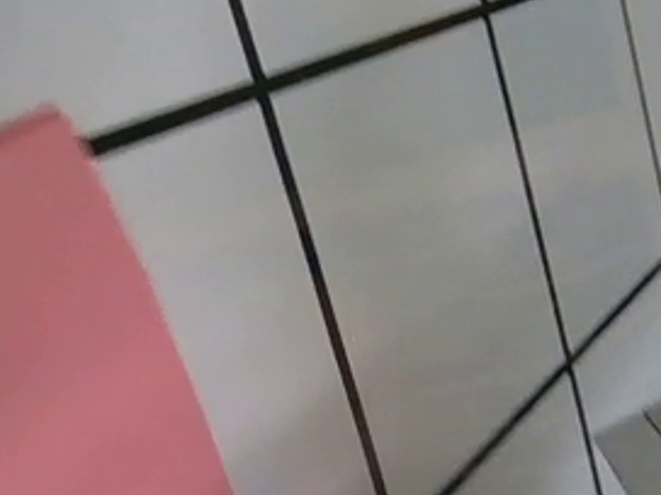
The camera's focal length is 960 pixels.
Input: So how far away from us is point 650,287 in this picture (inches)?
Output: The depth is 13.6 in.
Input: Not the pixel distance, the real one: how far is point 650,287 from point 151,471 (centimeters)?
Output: Around 23.5 cm.
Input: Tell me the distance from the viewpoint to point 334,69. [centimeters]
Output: Close to 21.0 cm.
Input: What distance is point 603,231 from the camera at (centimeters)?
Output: I'd estimate 31.7 cm.
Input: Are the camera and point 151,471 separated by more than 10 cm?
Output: Yes
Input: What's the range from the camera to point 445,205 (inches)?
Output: Looks like 9.5 in.
